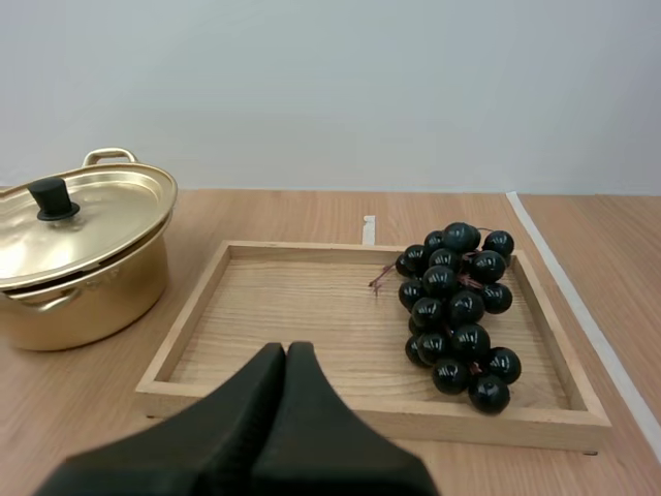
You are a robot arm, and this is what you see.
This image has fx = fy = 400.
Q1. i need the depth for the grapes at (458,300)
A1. 9.2 inches

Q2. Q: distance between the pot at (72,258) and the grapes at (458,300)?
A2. 9.6 inches

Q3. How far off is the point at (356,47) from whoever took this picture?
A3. 15.3 inches

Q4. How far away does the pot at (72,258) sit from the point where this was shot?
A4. 10.1 inches

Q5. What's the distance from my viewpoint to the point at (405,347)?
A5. 10.1 inches

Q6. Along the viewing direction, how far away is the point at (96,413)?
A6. 9.6 inches

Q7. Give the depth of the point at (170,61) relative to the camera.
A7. 16.2 inches

